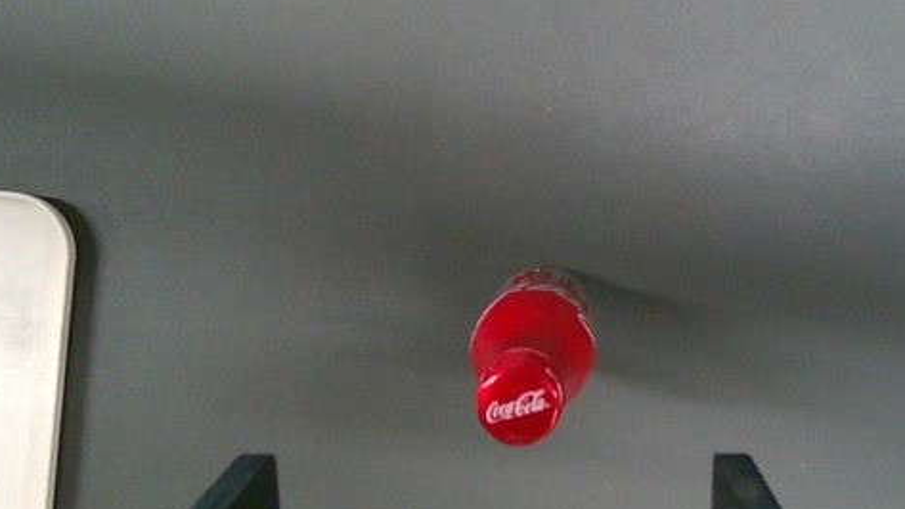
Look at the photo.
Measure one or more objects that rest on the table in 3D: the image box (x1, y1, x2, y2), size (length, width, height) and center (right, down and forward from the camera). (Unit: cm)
1. red Coca-Cola bottle: [471, 268, 595, 446], [4.4, 4.3, 18.2], [3.8, 3.0, 31.8] cm

